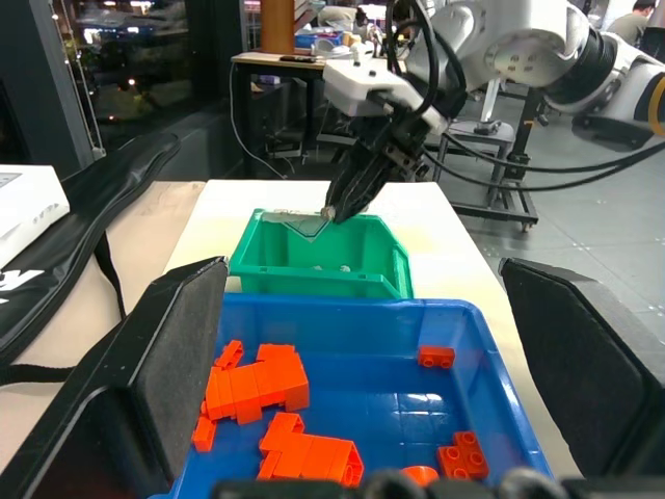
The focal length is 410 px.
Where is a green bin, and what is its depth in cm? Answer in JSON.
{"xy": [356, 259], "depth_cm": 45.2}
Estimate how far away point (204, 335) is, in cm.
8.4
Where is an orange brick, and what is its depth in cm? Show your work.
Location: (243, 384)
Edge pixels: (236, 368), (249, 422)
Size in pixels = √((249 - 236)² + (422 - 368)²) = 56 px
Physical size ≈ 4.0 cm
Distance from the camera = focal length · physical size / size in pixels = 410 · 4.0 / 56 = 29.3 cm
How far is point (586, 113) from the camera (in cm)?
34.0
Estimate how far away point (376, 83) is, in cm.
28.6
